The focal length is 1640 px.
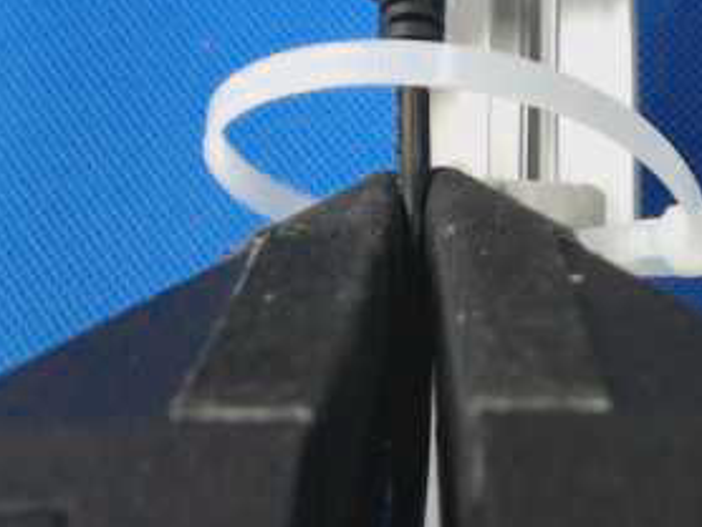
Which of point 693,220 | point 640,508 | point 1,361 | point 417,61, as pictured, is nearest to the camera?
point 640,508

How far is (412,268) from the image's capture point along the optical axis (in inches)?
5.50

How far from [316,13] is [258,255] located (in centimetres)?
12.2

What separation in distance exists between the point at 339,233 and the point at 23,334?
109 mm

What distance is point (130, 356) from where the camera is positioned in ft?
0.343

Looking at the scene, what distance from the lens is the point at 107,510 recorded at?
0.084 metres

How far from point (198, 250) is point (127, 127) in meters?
0.022

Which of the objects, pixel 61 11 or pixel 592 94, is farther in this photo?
pixel 61 11

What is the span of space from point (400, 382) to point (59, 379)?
0.114 ft

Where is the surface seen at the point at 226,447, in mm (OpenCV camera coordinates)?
(-7, 10, 91)

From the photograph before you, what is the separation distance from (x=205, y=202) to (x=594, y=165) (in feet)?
0.201

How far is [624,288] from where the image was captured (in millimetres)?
115

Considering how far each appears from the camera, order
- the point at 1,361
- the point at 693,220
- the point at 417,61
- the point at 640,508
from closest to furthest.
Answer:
the point at 640,508
the point at 417,61
the point at 693,220
the point at 1,361

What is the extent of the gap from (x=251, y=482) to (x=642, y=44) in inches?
6.45

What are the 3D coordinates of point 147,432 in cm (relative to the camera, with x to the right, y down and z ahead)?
(-1.1, 0.9, 9.3)

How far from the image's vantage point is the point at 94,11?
0.803 ft

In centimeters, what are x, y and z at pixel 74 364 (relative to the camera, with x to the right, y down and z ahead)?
(-1.7, 0.6, 10.3)

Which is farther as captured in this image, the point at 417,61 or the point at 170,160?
the point at 170,160

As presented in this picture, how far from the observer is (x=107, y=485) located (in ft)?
0.285

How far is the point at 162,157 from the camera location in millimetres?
235

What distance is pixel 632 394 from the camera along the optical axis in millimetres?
96

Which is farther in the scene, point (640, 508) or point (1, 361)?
point (1, 361)

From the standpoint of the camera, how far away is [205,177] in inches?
9.20
